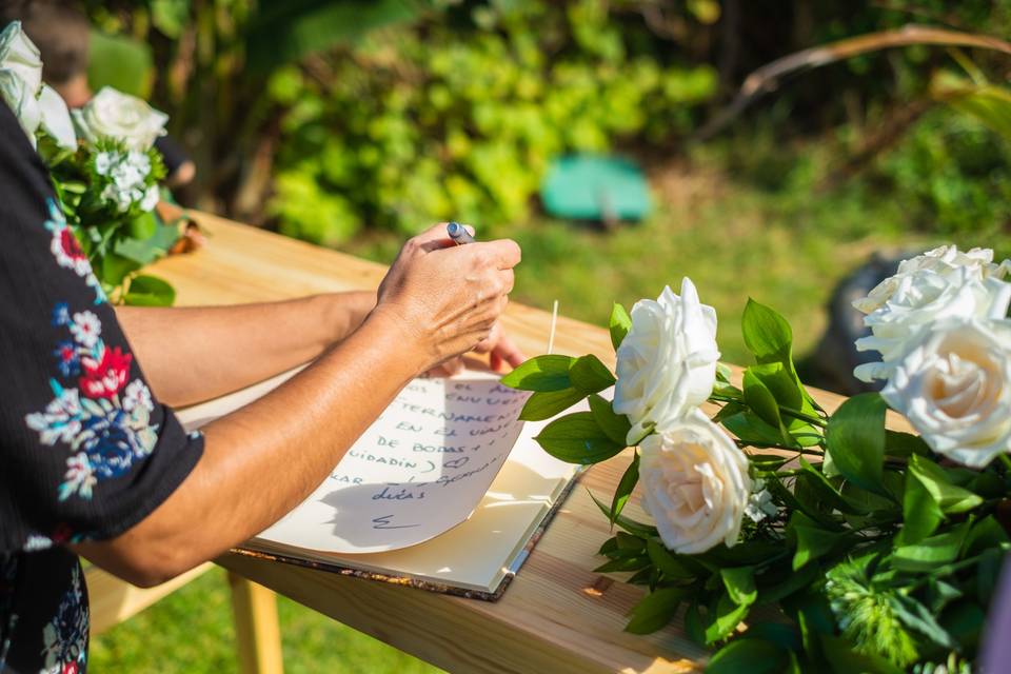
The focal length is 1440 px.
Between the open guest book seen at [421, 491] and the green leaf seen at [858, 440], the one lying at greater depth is the open guest book.
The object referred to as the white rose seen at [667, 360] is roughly 0.100 metres long.
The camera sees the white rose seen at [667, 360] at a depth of 0.843 metres.
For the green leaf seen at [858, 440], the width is 0.034 metres.
